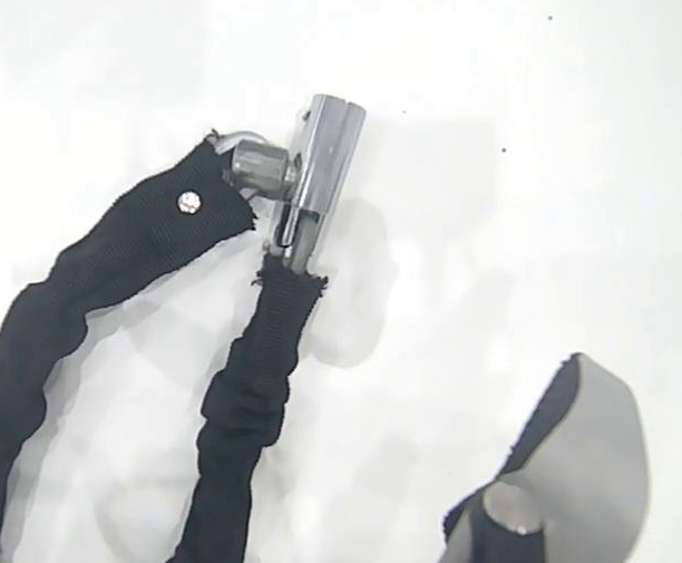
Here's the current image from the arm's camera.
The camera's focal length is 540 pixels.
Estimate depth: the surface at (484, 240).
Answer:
around 21.2cm
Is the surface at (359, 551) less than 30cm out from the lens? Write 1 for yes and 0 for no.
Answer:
1
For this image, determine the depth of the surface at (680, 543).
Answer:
around 25.2cm
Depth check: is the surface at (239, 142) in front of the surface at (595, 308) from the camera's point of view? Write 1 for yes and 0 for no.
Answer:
1
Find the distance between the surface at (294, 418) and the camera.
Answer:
around 20.8cm
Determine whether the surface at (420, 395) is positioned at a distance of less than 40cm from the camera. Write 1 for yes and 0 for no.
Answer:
1
